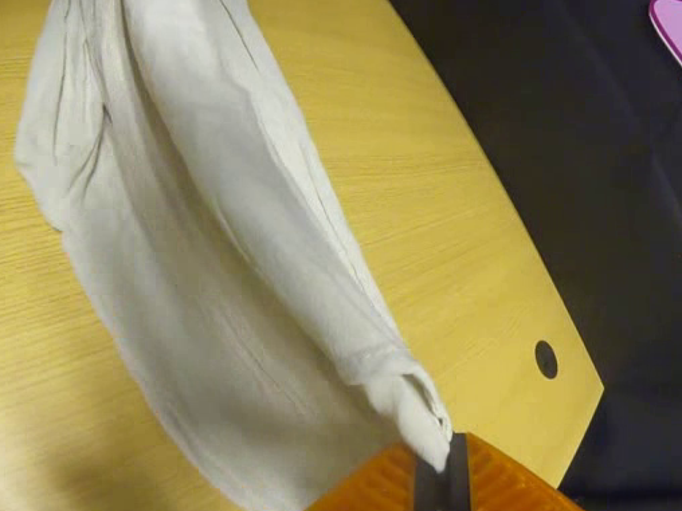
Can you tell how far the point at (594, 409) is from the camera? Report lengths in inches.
20.8 in.

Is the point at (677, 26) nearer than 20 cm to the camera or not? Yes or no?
No.

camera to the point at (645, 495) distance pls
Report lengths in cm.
44.5 cm.

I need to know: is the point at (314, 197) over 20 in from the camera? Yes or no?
No.

